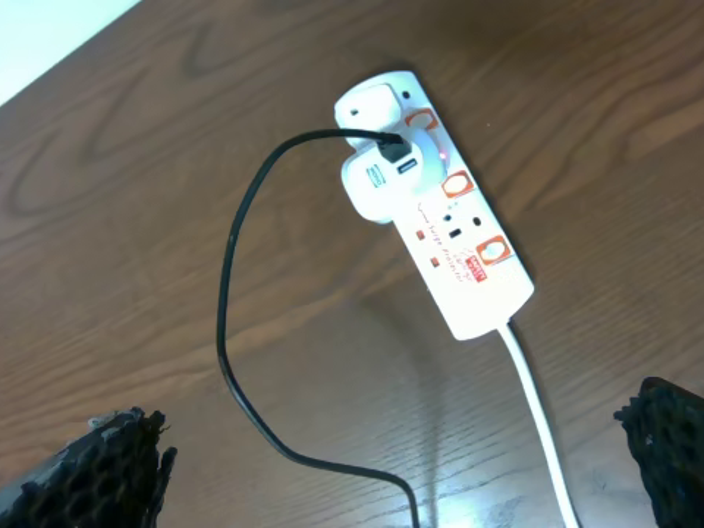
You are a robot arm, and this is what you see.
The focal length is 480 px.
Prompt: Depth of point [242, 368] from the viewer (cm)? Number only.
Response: 40.9

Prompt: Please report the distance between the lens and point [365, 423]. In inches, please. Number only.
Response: 14.7

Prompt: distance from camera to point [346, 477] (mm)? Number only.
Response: 376

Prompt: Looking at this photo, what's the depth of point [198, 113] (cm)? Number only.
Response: 43.5

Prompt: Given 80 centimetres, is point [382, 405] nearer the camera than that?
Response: Yep

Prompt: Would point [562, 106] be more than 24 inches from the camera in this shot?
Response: Nope

